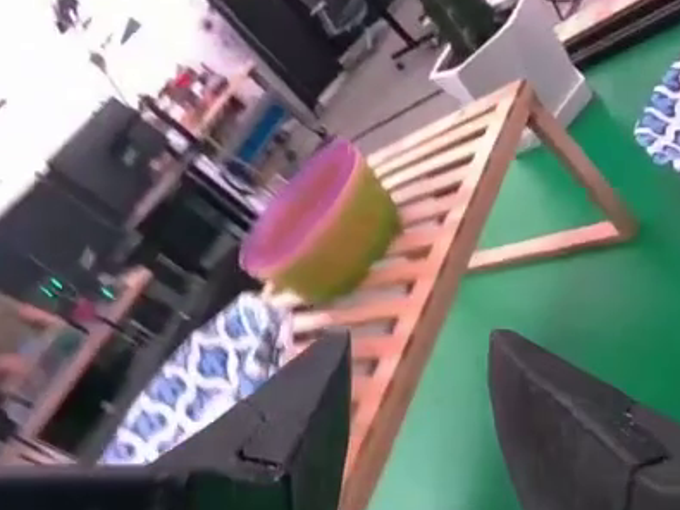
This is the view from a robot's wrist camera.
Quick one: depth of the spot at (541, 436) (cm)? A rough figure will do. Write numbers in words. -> eight centimetres
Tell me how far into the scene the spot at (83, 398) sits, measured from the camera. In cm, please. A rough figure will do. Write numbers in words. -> two hundred seventy-eight centimetres
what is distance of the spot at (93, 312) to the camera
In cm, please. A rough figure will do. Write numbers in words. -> two hundred ninety-six centimetres
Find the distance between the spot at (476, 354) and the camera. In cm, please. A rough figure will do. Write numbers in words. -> fifty-one centimetres
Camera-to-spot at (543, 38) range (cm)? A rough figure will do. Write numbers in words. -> sixty centimetres
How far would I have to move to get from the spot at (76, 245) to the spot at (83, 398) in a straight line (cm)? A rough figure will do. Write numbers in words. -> ninety centimetres
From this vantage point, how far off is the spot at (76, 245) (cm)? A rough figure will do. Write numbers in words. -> three hundred twenty-one centimetres
